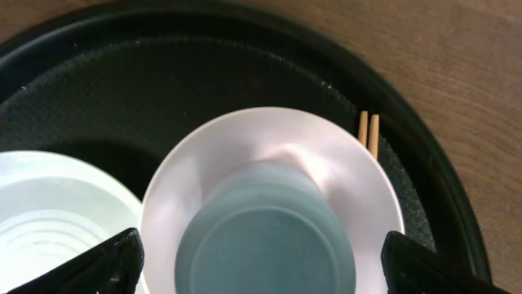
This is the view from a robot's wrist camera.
| gripper-frame vertical shift to the chopstick at (373,137) | up by 10 mm |
